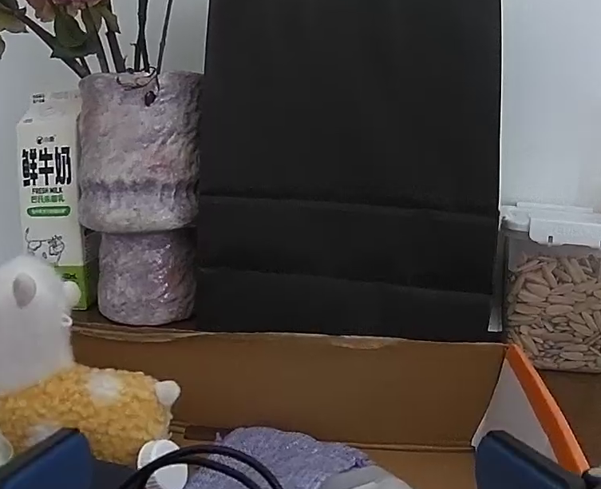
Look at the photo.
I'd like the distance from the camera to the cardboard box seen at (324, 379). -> 0.333 m.
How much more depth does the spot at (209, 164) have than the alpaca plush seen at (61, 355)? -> 0.209 m.
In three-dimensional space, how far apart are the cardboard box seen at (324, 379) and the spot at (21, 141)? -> 0.429 m.
